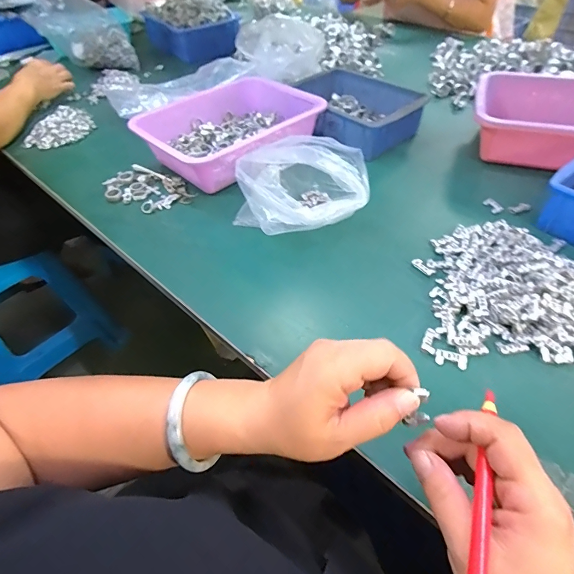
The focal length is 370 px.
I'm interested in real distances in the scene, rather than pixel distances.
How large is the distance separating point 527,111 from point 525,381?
59.0cm

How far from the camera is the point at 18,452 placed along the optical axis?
9.50 inches

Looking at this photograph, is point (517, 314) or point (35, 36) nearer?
point (517, 314)

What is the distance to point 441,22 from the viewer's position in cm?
110.7

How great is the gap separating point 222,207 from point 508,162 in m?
0.485

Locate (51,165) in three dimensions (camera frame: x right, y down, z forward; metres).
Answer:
(-0.454, -0.234, 0.716)

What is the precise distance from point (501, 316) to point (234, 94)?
2.112ft

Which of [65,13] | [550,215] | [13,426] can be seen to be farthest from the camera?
[65,13]

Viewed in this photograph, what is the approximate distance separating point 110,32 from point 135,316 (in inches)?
34.62

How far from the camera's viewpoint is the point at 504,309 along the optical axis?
0.407 meters

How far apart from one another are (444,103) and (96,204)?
2.416ft

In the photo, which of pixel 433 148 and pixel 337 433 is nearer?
pixel 337 433

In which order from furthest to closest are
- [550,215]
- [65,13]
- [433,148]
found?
[65,13] → [433,148] → [550,215]

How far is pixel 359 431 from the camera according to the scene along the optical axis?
8.68 inches

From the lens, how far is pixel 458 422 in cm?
21.9

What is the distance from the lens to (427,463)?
0.729 ft

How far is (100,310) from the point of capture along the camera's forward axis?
1311 millimetres

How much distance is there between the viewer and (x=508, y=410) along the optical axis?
1.167 ft

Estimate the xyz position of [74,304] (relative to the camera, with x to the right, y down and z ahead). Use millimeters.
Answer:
(-705, 57, 1233)

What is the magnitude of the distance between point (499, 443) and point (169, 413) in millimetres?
202

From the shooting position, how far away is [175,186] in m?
0.634

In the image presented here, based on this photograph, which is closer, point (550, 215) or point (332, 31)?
point (550, 215)

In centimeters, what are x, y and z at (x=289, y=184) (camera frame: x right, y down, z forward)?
(0.4, -16.2, 59.0)
